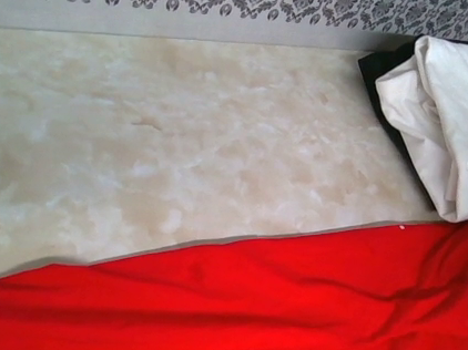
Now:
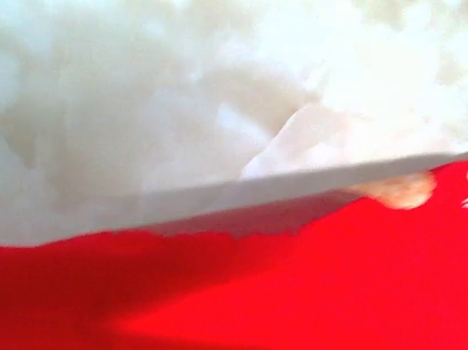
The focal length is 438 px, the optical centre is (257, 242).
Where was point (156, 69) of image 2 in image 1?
[232, 217]
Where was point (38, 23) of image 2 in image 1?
[189, 199]
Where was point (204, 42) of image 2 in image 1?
[252, 208]
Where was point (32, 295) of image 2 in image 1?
[183, 298]
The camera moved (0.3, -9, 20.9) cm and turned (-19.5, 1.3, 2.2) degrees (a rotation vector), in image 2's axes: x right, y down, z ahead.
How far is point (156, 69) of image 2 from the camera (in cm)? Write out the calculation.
In image 1: (232, 217)
Lens distortion: small
Corrected for the turn = (232, 217) rotated by (19.5, -1.3, -2.2) degrees = (215, 59)
Parallax in x = 215 - 156 = 59 px
Pixels from centre = 215 - 257 = -42 px
Depth = (focal length × move right - pixels from centre × move ahead) / parallax = (438 × 0.3 - (-42) × 20.9) / 59 = (131.4 - (-877.8)) / 59 = 1009.2 / 59 = 17.1 cm
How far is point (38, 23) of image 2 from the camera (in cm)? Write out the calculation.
In image 1: (189, 199)
Lens distortion: small
Corrected for the turn = (189, 199) rotated by (19.5, -1.3, -2.2) degrees = (167, 40)
Parallax in x = 167 - 38 = 129 px
Pixels from centre = 167 - 257 = -90 px
Depth = (focal length × move right - pixels from centre × move ahead) / parallax = (438 × 0.3 - (-90) × 20.9) / 129 = (131.4 - (-1881)) / 129 = 2012.4 / 129 = 15.6 cm
